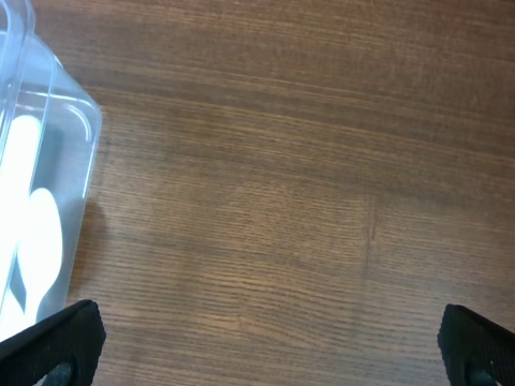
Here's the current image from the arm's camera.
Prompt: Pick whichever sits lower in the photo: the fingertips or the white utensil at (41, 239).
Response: The fingertips

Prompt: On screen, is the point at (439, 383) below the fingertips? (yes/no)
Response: Yes

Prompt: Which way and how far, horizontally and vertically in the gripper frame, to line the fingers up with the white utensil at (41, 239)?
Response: Left: 13.2 centimeters, down: 3.6 centimeters

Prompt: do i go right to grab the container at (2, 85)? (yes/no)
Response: No

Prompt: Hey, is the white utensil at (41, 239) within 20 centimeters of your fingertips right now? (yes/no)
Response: Yes

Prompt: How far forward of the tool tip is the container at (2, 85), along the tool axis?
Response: 6.3 centimeters

